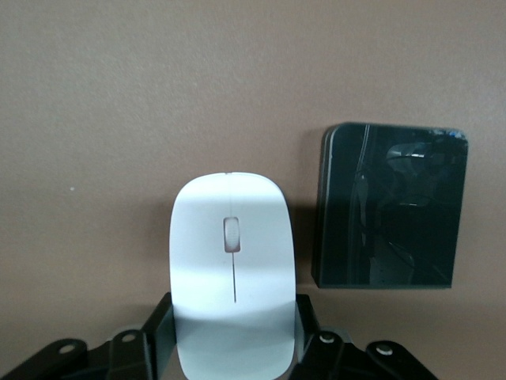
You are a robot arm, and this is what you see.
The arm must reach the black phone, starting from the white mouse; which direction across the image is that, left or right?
right

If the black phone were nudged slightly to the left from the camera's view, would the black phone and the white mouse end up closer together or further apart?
closer together

